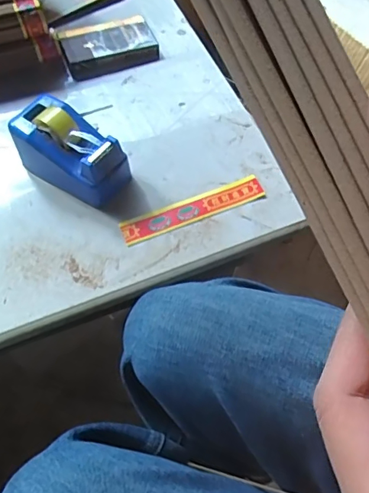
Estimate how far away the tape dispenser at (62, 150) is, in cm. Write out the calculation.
Edge pixels: (16, 115), (121, 190)
Real size: about 11.7 cm
Apparent size = sqrt((121 - 16)^2 + (190 - 115)^2) = 129 px
Focal length: about 470 px
Depth = focal length * real size / apparent size = 470 * 11.7 / 129 = 42.6 cm
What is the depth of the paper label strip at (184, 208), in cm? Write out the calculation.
Edge pixels: (122, 236), (260, 184)
Real size: about 13.5 cm
Apparent size = sqrt((260 - 122)^2 + (236 - 184)^2) = 147 px
Depth = focal length * real size / apparent size = 470 * 13.5 / 147 = 43.2 cm
